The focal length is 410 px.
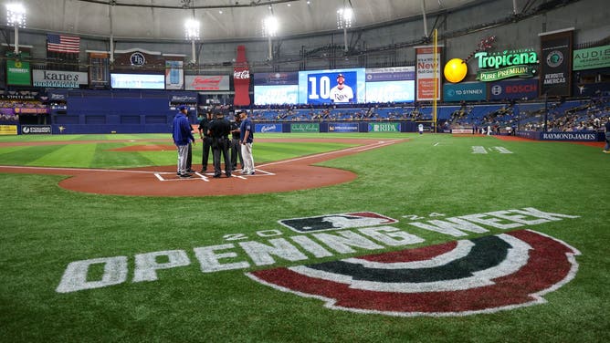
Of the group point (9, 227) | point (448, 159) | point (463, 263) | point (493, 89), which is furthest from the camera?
point (493, 89)

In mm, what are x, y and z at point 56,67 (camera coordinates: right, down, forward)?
(-39938, -16781, 65938)

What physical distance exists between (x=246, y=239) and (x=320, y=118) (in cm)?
6035

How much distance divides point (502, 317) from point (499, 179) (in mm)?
9014

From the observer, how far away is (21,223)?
6.50 metres

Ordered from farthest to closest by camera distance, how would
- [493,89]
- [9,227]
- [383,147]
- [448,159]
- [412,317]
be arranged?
[493,89] → [383,147] → [448,159] → [9,227] → [412,317]

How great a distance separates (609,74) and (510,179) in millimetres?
41353

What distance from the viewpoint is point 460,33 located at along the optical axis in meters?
54.8

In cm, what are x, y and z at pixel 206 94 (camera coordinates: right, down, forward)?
(-1804, -1418, 7550)

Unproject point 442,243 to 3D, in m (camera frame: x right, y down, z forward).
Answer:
(1.79, 0.93, 5.34)

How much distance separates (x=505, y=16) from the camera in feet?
171

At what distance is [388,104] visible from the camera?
63.9 metres

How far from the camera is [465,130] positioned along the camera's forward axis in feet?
166

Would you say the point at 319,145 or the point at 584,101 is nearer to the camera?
the point at 319,145

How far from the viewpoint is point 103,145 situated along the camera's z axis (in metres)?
29.4

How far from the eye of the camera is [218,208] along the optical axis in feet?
25.4

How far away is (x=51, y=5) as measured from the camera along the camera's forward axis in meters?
65.3

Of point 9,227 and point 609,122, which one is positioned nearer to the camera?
point 9,227

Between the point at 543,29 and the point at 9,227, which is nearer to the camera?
the point at 9,227

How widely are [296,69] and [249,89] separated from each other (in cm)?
906

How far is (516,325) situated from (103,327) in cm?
310

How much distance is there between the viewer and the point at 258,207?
25.7 feet

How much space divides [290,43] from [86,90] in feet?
115
